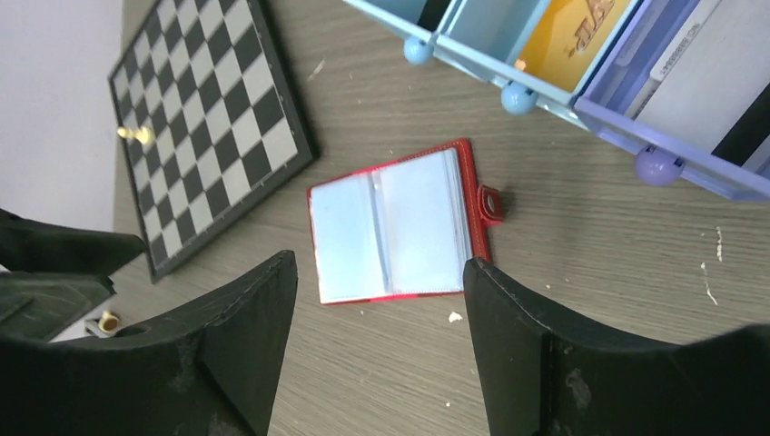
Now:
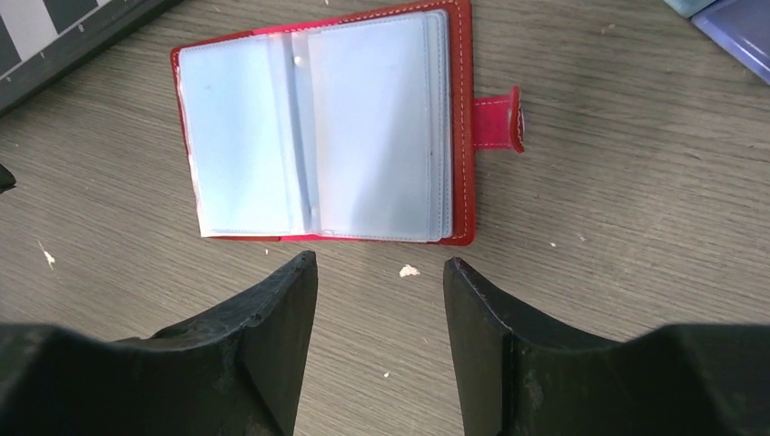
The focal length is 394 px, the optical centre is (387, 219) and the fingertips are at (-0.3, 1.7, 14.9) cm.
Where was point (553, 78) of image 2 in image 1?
[525, 177]
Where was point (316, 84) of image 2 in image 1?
[386, 198]
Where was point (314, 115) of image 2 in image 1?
[386, 217]
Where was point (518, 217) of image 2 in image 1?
[521, 269]
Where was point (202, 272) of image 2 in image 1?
[320, 332]
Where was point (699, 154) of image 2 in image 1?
[628, 212]
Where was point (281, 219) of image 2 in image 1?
[369, 286]
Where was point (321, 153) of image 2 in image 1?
[392, 241]
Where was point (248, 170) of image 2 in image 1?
[349, 256]
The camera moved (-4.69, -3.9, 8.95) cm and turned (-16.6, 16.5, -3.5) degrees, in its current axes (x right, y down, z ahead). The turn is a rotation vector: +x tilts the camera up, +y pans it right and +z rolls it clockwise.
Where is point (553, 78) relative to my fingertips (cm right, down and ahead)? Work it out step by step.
Match in image 1: (525, 177)
Lens distortion: small
Corrected for the turn = (525, 177) rotated by (16.6, -16.5, 3.5) degrees = (417, 65)
Shift in x = 417 - 553 = -136 px
Pixels from centre = 417 - 387 = 30 px
Depth = (focal length * move right - pixels from centre * move ahead) / shift = (394 * (-4.69) - 30 * 8.95) / (-136) = (-1847.86 - 268.5) / (-136) = -2116.36 / (-136) = 15.6 cm
Right of the camera = (x - centre x) * depth / focal length = (553 - 387) * 15.6 / 394 = 6.6 cm
Down from the camera = (y - centre y) * depth / focal length = (78 - 219) * 15.6 / 394 = -5.6 cm
From the fingertips = (right, down, depth) - fingertips = (6.6, -5.6, 15.6) - (-0.3, 1.7, 14.9) = (6.9, -7.3, 0.7) cm
If I closed now, would that point be between the fingertips? no
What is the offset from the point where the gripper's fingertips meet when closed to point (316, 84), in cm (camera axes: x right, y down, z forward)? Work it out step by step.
Match in image 1: (386, 198)
Lens distortion: small
Corrected for the turn = (386, 198) rotated by (16.6, -16.5, 3.5) degrees = (270, 70)
Shift in x = 270 - 316 = -46 px
Pixels from centre = 270 - 387 = -117 px
Depth = (focal length * move right - pixels from centre * move ahead) / shift = (394 * (-4.69) - (-117) * 8.95) / (-46) = (-1847.86 - (-1047.15)) / (-46) = -800.71 / (-46) = 17.4 cm
Right of the camera = (x - centre x) * depth / focal length = (316 - 387) * 17.4 / 394 = -3.1 cm
Down from the camera = (y - centre y) * depth / focal length = (84 - 219) * 17.4 / 394 = -6.0 cm
From the fingertips = (right, down, depth) - fingertips = (-3.1, -6.0, 17.4) - (-0.3, 1.7, 14.9) = (-2.8, -7.7, 2.5) cm
If I closed now, would that point be between the fingertips? no
